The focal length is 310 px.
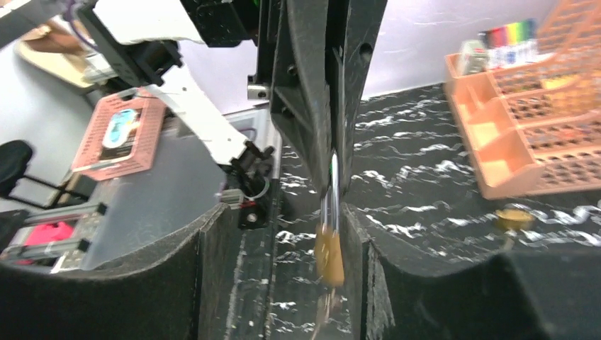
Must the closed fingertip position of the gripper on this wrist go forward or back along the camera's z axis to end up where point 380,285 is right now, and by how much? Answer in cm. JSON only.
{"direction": "back", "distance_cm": 5.8}

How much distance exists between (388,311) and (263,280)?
0.536 m

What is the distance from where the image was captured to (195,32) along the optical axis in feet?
1.061

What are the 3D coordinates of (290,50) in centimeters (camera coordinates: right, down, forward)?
(-0.6, -7.1, 17.8)

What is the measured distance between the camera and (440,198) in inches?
22.85

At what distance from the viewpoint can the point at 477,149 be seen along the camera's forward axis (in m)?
0.602

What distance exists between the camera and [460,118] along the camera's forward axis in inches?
25.20

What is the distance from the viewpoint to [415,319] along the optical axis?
0.066 metres

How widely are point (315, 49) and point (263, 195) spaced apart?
55.3cm

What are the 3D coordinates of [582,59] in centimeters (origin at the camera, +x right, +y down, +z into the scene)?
(54.3, -21.9, 58.8)

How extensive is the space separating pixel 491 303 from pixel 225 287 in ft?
2.010

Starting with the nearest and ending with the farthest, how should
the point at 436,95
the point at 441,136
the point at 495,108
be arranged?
the point at 495,108 → the point at 441,136 → the point at 436,95

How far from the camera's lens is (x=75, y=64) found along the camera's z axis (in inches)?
54.16

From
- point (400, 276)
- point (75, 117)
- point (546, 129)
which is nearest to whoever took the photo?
point (400, 276)

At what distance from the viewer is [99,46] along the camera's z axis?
413 mm

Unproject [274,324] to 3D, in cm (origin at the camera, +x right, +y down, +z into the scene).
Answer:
(-4.6, 26.2, 52.9)

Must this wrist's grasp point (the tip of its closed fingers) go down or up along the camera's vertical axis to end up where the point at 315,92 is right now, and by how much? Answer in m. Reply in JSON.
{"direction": "up", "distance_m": 0.060}

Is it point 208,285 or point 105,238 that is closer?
point 208,285

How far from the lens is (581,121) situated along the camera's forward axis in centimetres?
50.5

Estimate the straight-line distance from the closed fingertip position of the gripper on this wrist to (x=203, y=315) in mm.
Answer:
60

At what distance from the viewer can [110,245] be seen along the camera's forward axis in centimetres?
75.7

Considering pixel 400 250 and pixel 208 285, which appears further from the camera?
pixel 208 285

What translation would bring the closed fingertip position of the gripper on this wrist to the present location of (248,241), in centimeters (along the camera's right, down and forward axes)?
(-10.3, 12.7, 49.5)

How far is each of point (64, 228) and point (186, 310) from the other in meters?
0.970

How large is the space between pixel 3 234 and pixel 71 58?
897 mm

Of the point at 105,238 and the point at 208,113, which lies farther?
the point at 105,238

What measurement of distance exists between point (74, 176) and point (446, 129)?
8.596ft
